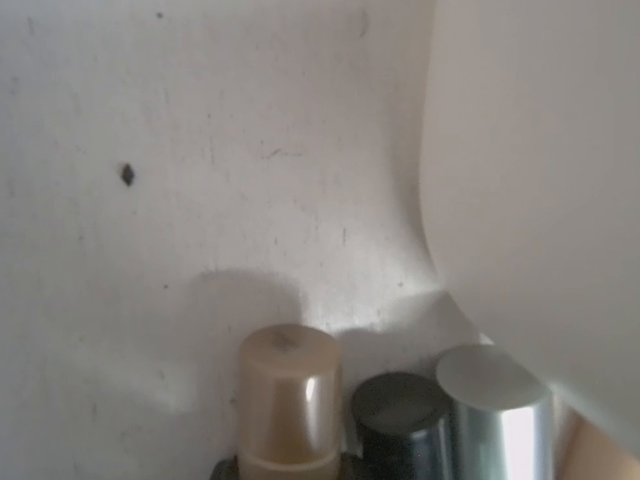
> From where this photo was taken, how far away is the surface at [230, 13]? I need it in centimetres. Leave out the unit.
7.7
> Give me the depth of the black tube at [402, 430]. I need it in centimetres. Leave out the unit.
9.5
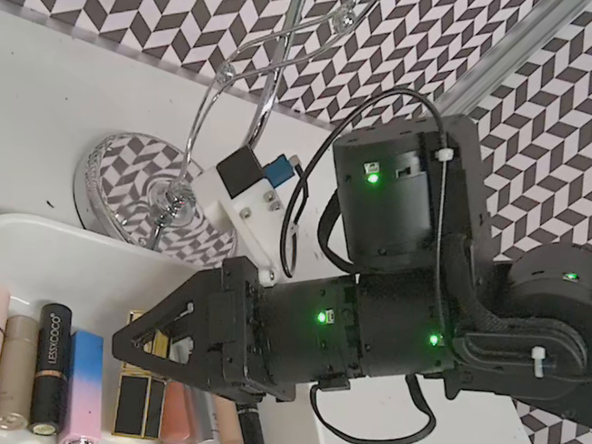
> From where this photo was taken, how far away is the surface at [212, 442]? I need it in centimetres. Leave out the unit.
41.9
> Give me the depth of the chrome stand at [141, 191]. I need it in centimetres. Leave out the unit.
52.1
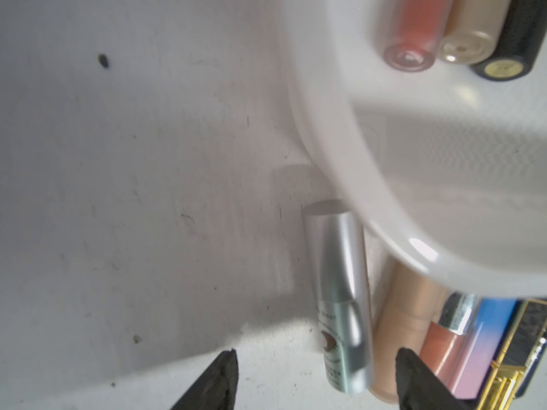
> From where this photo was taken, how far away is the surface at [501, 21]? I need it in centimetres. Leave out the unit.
8.2
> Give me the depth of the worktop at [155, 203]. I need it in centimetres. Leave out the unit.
9.8
